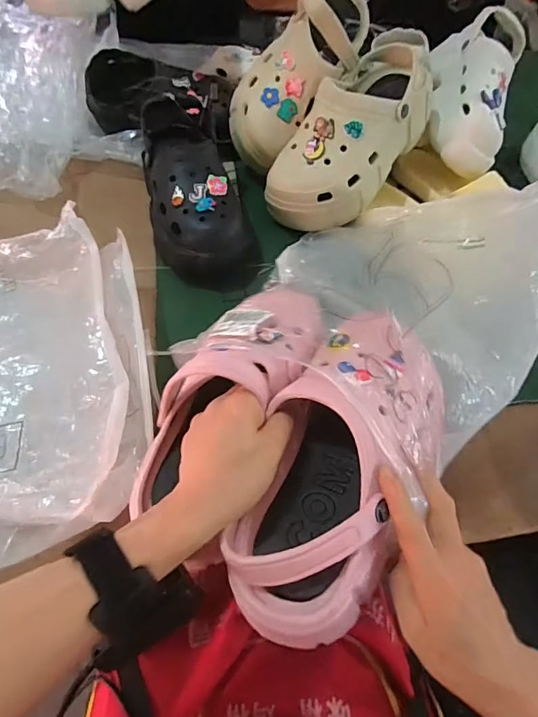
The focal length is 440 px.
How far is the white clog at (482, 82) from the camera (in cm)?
63.5
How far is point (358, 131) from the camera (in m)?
0.519
